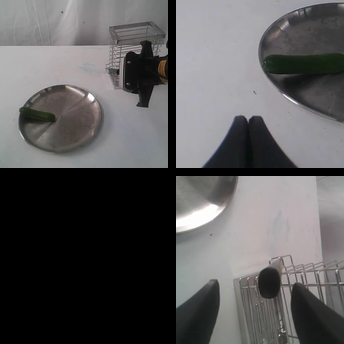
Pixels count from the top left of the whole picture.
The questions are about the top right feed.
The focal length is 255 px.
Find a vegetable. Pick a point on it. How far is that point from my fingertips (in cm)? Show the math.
Where the fingertips would meet: at (247, 134), depth ≈ 12.0 cm
Vegetable: at (307, 63), depth ≈ 31.7 cm
Ahead = object depth - fingertip depth = 31.7 - 12.0 = 19.7 cm
Right of the fingertips ≈ 7.6 cm
Down from the fingertips ≈ -3.5 cm
Total distance = sqrt(ahead^2 + right^2 + down^2) = sqrt(19.7^2 + 7.6^2 + (-3.5)^2) = 21.4 cm
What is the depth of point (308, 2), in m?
0.486
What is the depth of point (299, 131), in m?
0.263
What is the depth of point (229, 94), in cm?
31.2
